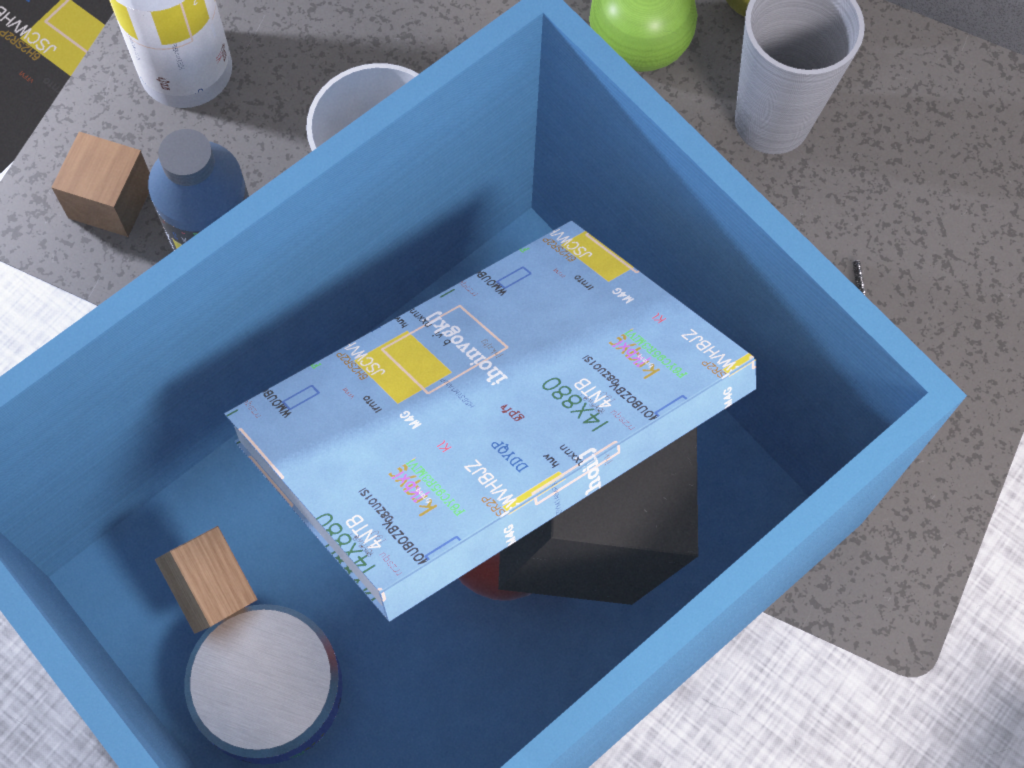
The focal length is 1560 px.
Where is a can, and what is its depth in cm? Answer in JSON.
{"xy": [263, 684], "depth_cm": 86.0}
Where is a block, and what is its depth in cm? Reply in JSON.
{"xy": [206, 579], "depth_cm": 85.3}
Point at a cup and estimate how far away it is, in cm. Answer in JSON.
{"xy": [784, 91], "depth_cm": 94.2}
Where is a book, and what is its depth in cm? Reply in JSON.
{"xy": [487, 413], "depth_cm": 74.5}
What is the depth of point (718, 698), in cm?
90.0
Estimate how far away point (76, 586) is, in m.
0.913
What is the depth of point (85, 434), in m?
0.806
